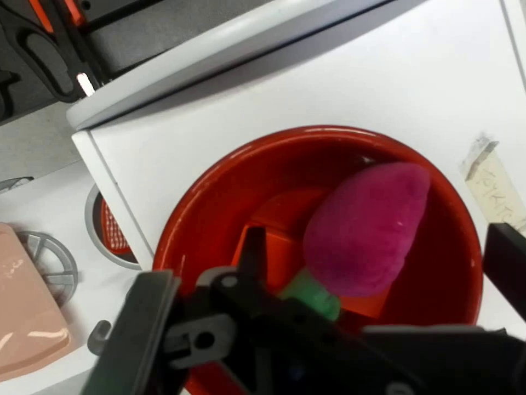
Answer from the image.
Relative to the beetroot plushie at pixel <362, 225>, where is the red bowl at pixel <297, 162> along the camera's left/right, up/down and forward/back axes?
left 0.029 m, up 0.030 m, forward 0.027 m
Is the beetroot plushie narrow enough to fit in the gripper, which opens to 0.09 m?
yes
